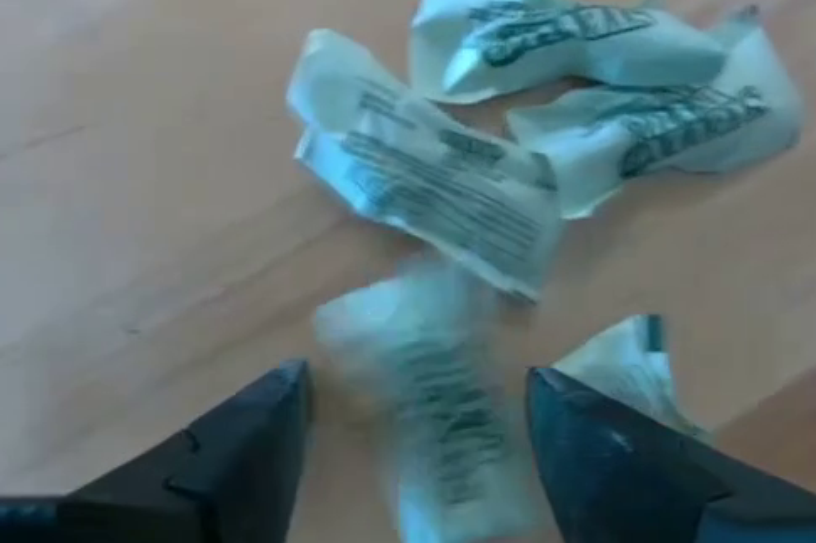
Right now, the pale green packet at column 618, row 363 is 4.1 centimetres from the gripper tips.
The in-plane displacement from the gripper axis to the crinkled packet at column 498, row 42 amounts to 1.4 centimetres right and 6.6 centimetres up.
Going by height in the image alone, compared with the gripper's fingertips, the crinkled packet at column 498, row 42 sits higher.
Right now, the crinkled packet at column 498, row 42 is 7.1 centimetres from the gripper tips.
